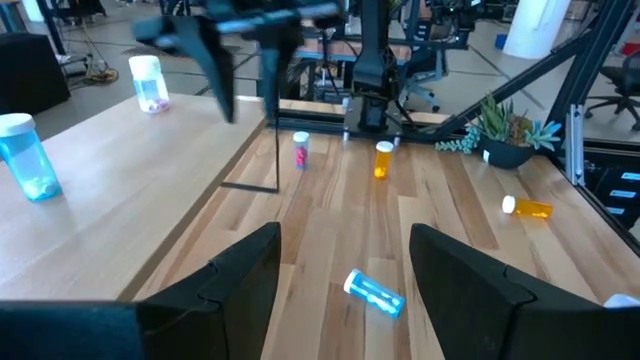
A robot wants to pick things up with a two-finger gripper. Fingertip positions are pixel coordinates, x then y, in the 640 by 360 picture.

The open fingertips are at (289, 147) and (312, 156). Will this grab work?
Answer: Yes

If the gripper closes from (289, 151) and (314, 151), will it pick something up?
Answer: Yes

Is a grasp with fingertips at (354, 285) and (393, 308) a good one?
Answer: No

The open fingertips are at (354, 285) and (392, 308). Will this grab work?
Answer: No

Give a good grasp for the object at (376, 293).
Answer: [[364, 313], [380, 281]]

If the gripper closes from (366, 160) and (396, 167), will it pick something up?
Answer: Yes

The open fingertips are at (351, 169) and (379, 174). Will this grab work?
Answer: No

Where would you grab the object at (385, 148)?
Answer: [[369, 158], [395, 163]]

